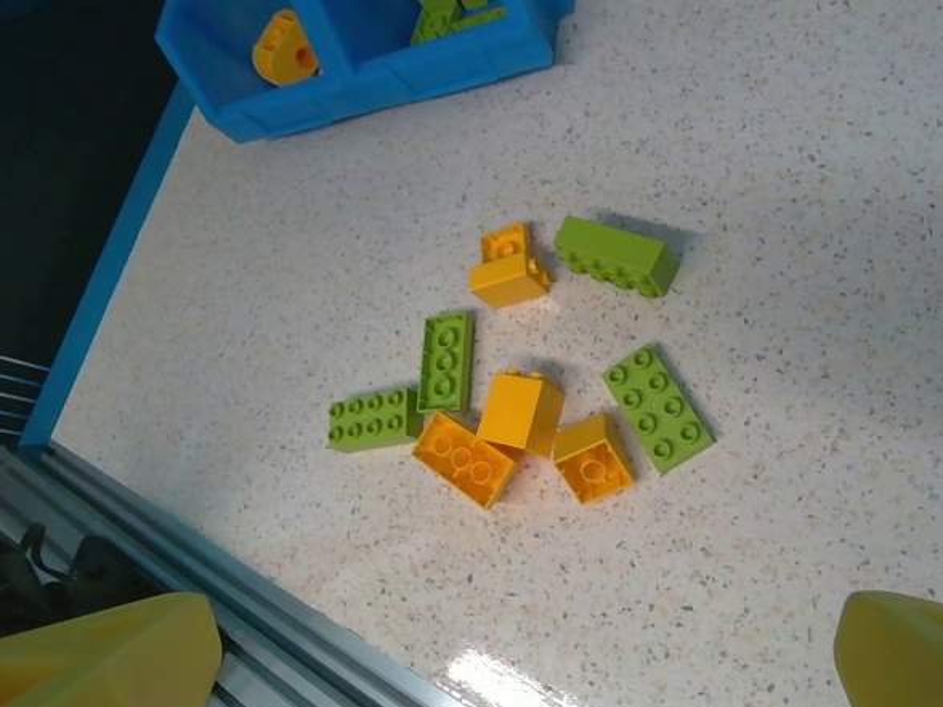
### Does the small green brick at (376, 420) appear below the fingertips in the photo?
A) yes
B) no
B

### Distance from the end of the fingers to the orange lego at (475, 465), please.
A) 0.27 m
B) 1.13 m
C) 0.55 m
A

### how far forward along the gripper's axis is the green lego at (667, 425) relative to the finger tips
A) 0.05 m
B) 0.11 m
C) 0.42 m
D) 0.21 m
D

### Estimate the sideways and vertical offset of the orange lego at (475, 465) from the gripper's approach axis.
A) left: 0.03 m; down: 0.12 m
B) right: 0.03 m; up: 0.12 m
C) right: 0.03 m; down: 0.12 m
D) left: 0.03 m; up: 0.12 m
A

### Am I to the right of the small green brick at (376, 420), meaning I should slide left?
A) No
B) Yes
B

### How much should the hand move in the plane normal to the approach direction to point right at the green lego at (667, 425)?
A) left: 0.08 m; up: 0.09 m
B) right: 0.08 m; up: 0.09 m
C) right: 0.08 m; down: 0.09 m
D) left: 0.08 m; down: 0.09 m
C

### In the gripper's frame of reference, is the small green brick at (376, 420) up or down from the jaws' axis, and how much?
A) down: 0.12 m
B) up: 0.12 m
A

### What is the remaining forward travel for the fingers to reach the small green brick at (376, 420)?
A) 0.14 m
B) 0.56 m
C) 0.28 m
C

